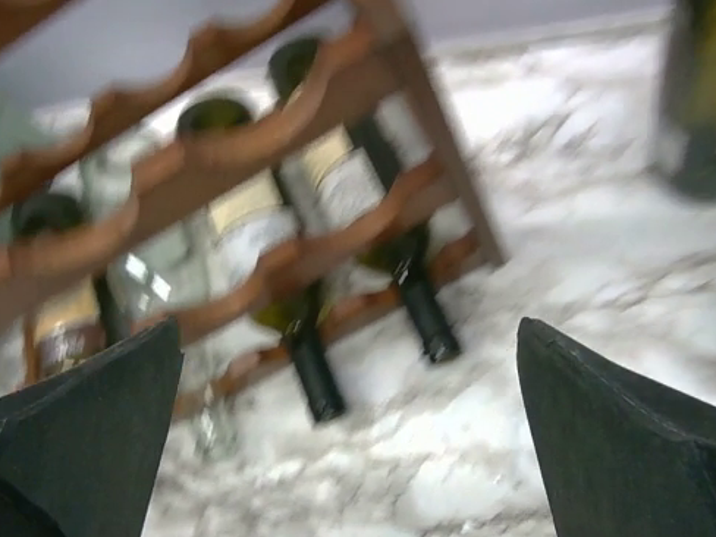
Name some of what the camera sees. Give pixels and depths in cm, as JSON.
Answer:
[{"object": "rack", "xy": [191, 169], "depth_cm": 24.6}]

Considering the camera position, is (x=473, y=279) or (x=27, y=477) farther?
(x=473, y=279)

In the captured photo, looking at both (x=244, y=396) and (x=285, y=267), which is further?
(x=244, y=396)

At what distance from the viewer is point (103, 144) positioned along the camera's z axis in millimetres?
472

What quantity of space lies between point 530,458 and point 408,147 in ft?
0.894

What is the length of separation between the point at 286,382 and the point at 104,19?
1.320 ft

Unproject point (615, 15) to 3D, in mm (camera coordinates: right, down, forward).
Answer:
(219, -215, 476)

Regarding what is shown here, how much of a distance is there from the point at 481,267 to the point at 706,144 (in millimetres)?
175

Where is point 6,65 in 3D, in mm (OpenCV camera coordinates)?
(-404, -233, 658)

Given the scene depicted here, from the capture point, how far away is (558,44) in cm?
48.9

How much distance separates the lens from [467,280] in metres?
0.449

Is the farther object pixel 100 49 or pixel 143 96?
pixel 100 49

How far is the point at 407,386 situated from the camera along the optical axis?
17.31 inches

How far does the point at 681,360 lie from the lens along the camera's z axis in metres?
0.376

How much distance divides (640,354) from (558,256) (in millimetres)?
90

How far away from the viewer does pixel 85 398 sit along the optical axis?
10.2cm

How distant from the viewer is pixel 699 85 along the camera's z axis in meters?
0.294

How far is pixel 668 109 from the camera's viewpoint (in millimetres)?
332
